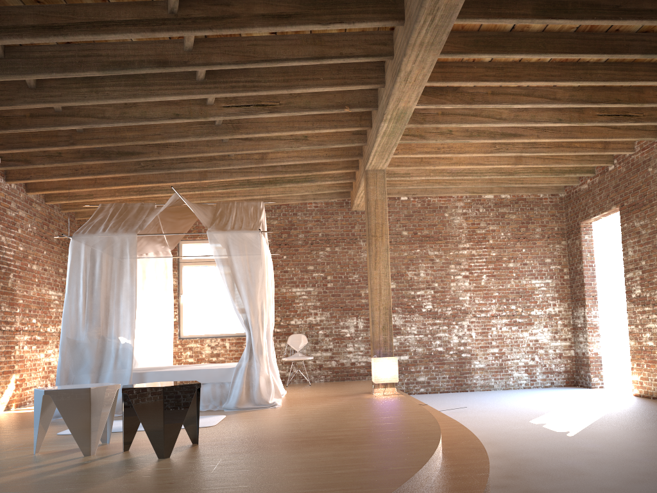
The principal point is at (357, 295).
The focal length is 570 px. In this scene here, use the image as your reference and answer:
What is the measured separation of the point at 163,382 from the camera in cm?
430

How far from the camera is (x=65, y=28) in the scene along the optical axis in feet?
14.6

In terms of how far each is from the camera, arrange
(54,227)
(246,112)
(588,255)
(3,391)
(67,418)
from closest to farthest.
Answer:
1. (67,418)
2. (246,112)
3. (3,391)
4. (54,227)
5. (588,255)

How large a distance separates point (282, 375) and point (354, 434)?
5.87 m

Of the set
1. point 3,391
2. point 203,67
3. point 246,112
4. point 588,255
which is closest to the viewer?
point 203,67

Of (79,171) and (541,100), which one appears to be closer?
(541,100)

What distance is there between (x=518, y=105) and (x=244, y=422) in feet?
15.4

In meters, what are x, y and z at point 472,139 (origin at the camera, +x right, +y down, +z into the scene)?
(1.58, -2.13, 7.74)

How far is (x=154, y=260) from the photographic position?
8.47 m

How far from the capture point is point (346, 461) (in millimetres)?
3531

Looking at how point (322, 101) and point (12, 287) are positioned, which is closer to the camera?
point (322, 101)

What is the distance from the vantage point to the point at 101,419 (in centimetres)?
419

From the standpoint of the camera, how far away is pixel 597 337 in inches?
401

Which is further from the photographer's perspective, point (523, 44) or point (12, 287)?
point (12, 287)

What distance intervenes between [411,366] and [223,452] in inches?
265

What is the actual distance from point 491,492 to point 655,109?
598cm

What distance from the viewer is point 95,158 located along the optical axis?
7.27 meters

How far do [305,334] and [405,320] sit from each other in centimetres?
187

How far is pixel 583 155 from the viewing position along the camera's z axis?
9.11 m

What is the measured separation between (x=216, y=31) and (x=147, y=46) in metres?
0.90

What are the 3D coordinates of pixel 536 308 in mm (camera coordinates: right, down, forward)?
(3413, 246, 10725)

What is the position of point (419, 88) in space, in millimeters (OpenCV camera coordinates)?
(592, -1979, 5425)

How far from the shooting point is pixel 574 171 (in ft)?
31.8
